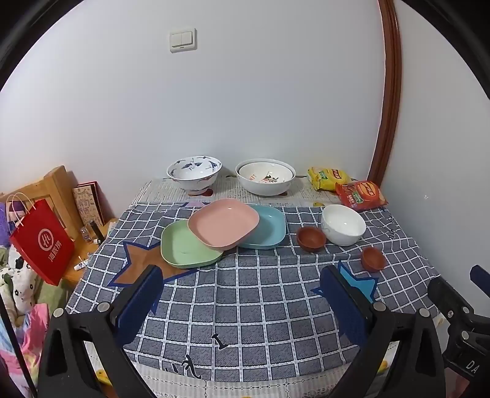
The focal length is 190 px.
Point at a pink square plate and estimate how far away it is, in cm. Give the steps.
Position in the image: (225, 221)
Opposite edges: (200, 240), (245, 204)
Size in the image = √((245 - 200)² + (240 - 204)²) = 58 px
Actual size ≈ 13.4 cm
Depth = focal length · actual size / size in the image = 190 · 13.4 / 58 = 43.9 cm
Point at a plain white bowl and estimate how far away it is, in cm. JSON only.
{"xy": [342, 226], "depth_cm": 44.9}
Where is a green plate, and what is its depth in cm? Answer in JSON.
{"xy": [182, 250], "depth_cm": 40.7}
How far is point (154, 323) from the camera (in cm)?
26.4
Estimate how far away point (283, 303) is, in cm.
31.0
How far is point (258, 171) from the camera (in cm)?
66.8
